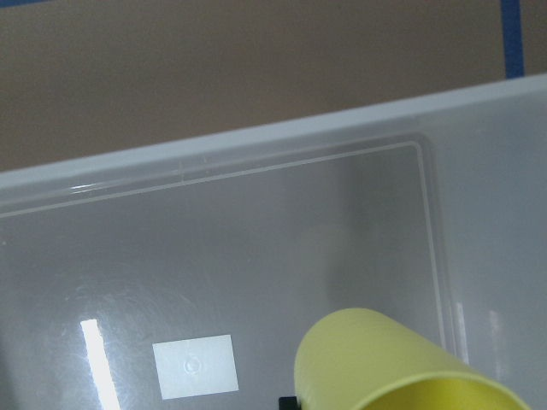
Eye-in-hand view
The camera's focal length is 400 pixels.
Give the 3D distance separating the spot at pixel (x=473, y=16) and the spot at pixel (x=202, y=74). In mm, please.

145 mm

The spot at pixel (x=106, y=336) from the spot at pixel (x=160, y=265), distance (mm)?

54 mm

The spot at pixel (x=488, y=141) and the spot at pixel (x=172, y=80): distance (mm)?

173 mm

